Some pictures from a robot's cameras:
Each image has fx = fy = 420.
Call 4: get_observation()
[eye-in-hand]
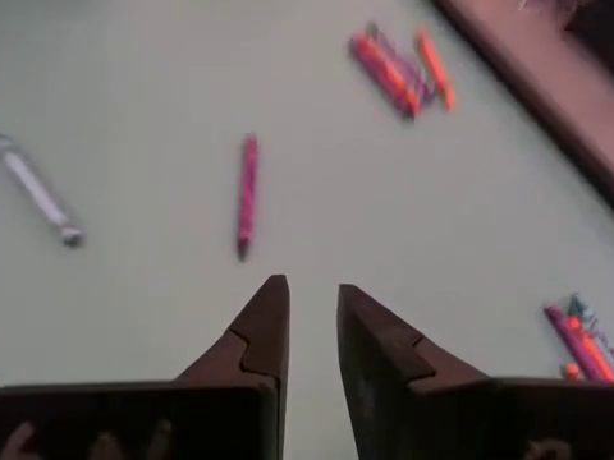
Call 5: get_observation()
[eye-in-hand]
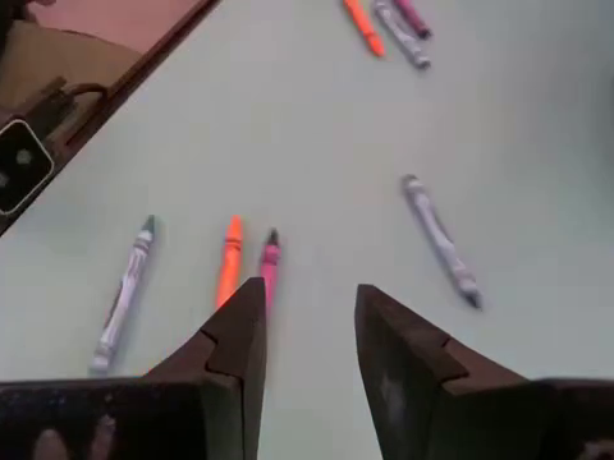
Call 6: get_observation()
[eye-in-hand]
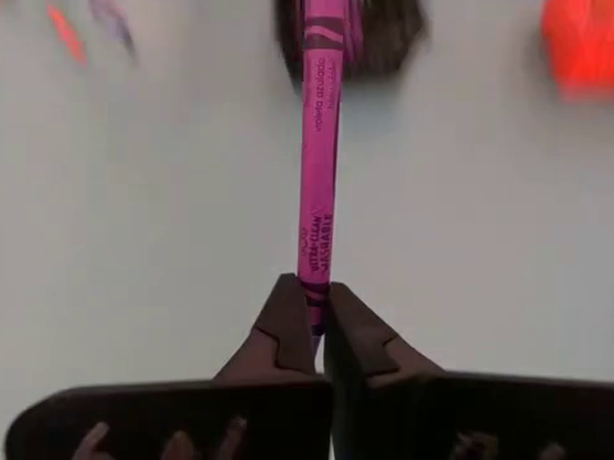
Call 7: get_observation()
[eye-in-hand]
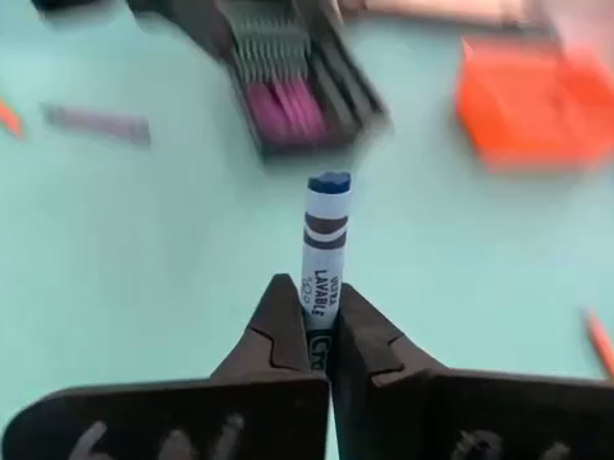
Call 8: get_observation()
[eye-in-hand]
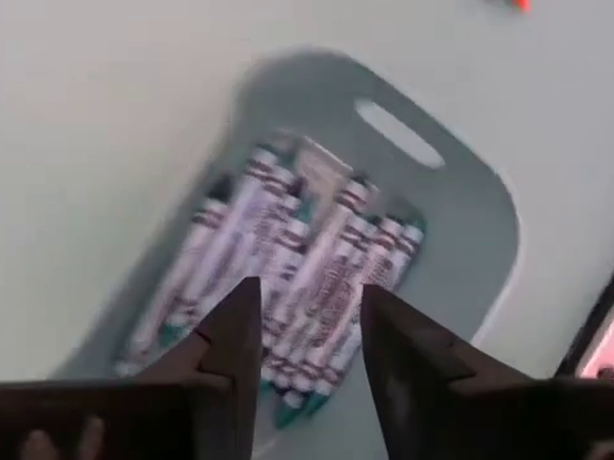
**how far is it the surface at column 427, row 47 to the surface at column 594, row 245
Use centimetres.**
About 11.6 cm, straight-line.

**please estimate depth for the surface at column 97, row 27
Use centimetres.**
Approximately 14.4 cm.

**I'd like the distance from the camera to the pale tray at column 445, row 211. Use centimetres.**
The pale tray at column 445, row 211 sits about 17.2 cm away.

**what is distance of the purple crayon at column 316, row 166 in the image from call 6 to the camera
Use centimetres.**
The camera is 9.5 cm from the purple crayon at column 316, row 166 in the image from call 6.

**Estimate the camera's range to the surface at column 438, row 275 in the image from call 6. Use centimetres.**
24.8 cm, roughly.

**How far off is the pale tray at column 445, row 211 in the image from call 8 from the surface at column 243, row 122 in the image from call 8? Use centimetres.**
Approximately 8.8 cm.

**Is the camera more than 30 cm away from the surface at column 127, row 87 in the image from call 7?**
yes

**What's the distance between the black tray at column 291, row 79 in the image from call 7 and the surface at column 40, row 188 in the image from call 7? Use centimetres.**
It comes to 25.1 cm.

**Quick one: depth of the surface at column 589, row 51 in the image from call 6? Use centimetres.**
Roughly 30.8 cm.

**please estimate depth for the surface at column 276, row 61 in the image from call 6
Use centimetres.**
It's 34.7 cm away.

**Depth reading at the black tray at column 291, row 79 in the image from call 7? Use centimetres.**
41.7 cm or so.

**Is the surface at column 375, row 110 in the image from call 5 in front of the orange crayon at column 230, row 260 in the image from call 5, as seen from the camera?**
no

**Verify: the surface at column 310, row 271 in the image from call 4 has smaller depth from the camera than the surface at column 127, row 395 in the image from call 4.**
no

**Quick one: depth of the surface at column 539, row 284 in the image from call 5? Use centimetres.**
Maybe 24.3 cm.

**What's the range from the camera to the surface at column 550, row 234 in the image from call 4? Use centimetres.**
Looks like 32.0 cm.

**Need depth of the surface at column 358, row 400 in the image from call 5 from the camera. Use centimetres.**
Estimated at 19.0 cm.

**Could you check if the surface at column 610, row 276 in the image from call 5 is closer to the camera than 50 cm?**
yes

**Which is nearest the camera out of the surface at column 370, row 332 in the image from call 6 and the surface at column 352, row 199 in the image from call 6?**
The surface at column 370, row 332 in the image from call 6 is nearer.

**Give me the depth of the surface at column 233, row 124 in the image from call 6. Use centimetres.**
Roughly 31.2 cm from the viewpoint.

